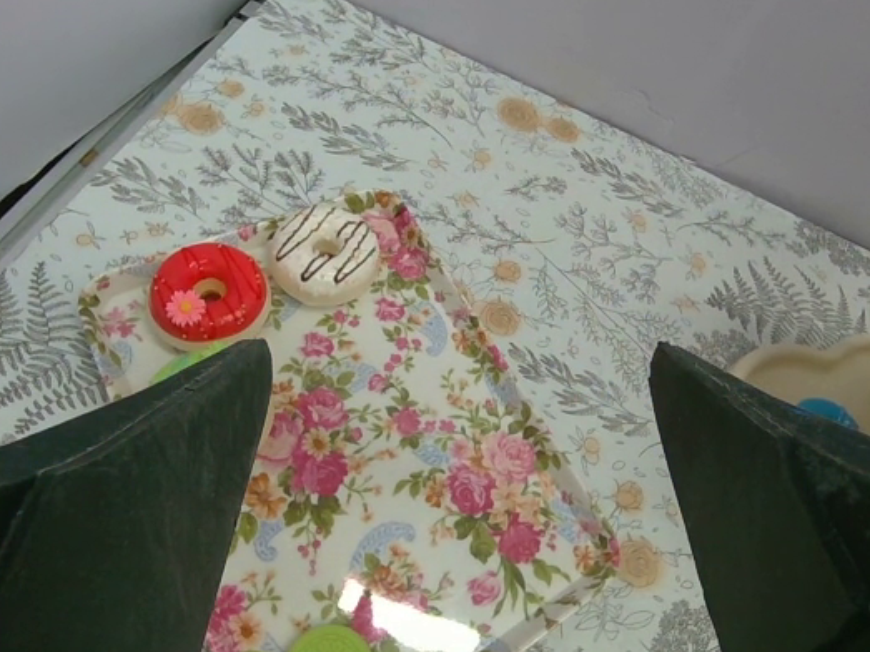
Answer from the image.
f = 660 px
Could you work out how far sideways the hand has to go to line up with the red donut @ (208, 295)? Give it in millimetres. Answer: Close to 149 mm to the left.
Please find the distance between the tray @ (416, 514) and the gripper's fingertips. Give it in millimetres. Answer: 248 mm, roughly.
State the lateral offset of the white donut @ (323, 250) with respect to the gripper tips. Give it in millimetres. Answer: Should be 91 mm to the left.
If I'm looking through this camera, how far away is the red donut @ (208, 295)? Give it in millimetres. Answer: Its depth is about 375 mm.
